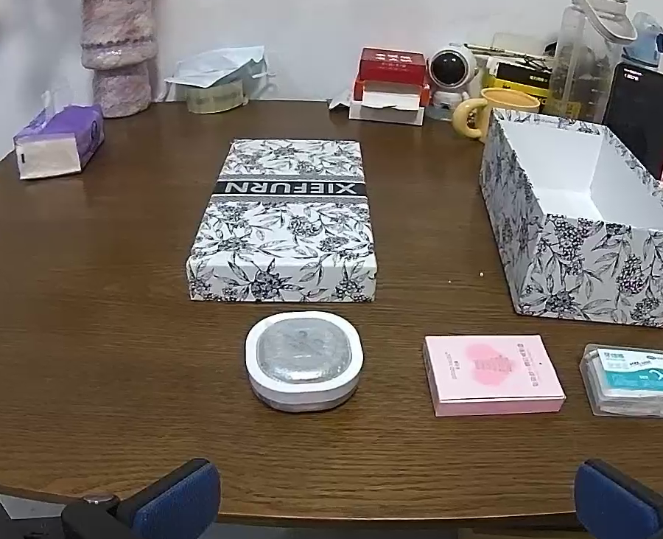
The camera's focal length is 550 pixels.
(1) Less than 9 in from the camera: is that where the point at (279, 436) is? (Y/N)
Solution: N
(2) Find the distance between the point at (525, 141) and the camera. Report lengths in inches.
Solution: 25.1 in
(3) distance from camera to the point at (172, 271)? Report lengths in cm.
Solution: 49.9 cm
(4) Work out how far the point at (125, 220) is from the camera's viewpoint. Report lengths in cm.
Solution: 57.8 cm
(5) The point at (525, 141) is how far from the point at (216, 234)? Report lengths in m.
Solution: 0.394 m
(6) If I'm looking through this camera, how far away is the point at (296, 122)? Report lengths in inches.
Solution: 32.9 in
